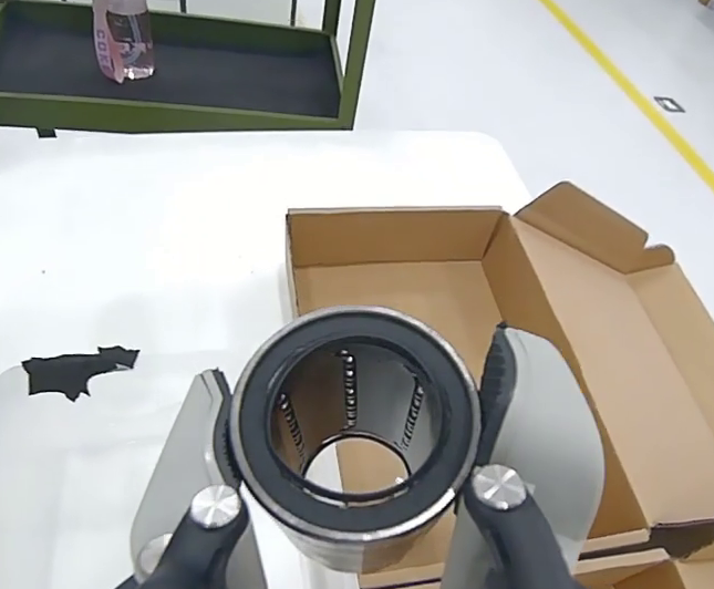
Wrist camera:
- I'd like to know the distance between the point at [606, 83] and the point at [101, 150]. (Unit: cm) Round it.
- Looks like 225 cm.
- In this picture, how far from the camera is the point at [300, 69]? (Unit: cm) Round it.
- 113 cm, roughly.
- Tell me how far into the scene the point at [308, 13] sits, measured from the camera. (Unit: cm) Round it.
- It's roughly 227 cm from the lens.
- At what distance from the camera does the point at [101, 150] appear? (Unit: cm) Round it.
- Roughly 61 cm from the viewpoint.
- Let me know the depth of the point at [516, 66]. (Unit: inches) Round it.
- That's 89 in.
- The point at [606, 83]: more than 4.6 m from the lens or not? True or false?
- False
